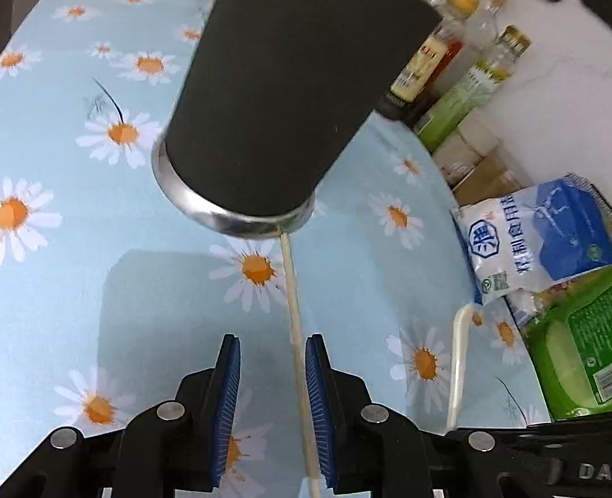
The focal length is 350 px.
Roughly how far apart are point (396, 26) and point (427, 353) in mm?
205

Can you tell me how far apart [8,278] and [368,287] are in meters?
0.220

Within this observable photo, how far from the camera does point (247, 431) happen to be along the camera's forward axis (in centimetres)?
15.0

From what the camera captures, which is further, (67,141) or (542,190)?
(542,190)

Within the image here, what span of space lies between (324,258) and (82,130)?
189 millimetres

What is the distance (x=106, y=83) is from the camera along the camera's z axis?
23.1 centimetres

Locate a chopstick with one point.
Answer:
[298, 368]

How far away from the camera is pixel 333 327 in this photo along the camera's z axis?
8.20 inches

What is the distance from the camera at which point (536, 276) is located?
30.3cm

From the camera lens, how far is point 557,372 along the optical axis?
0.915 ft

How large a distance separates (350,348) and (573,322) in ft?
0.846

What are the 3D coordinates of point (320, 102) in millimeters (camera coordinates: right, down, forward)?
(7, -67, 152)

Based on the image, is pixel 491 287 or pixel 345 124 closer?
pixel 345 124

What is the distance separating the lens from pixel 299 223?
0.782 ft

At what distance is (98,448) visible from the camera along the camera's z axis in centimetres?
6.6

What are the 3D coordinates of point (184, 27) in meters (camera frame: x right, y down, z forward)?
(-0.137, -0.264, 0.341)

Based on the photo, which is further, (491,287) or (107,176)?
(491,287)

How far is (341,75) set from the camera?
0.141 m

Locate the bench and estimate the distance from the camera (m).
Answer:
(44,311), 0.131 m
